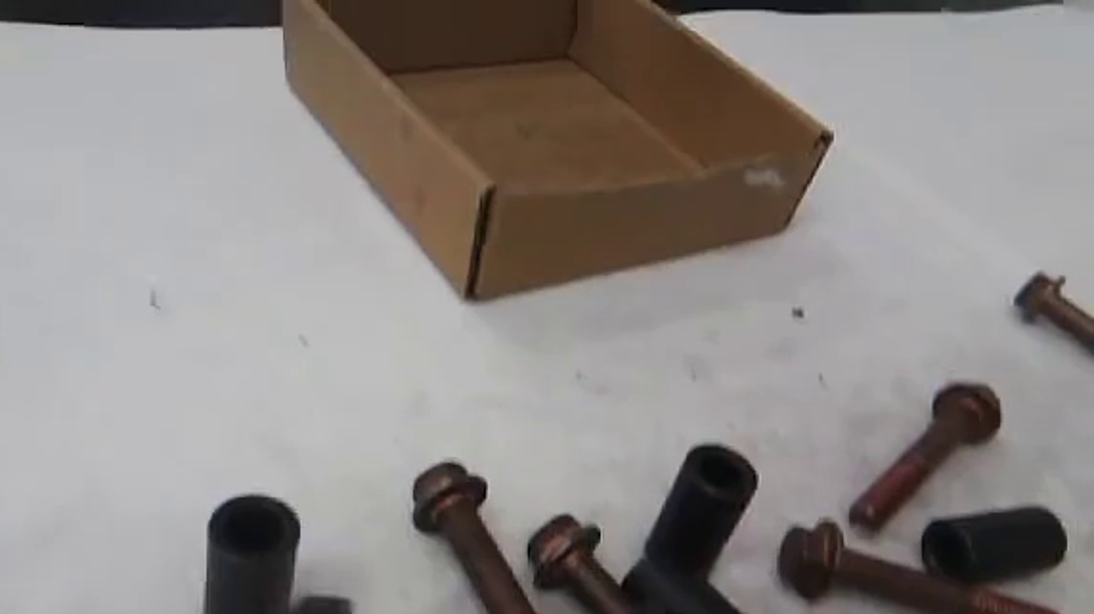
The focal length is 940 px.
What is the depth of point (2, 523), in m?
0.208
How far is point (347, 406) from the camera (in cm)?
25.4
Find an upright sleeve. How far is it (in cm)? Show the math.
Pixel: (249, 567)
Edge pixels: (206, 574), (292, 579)
Span in pixels = sqrt((292 - 206)^2 + (579 - 574)^2) = 86 px
True span ≈ 1.6 cm
Distance = focal length * true span / span in pixels = 940 * 1.6 / 86 = 17.5 cm
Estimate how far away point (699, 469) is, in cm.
22.0
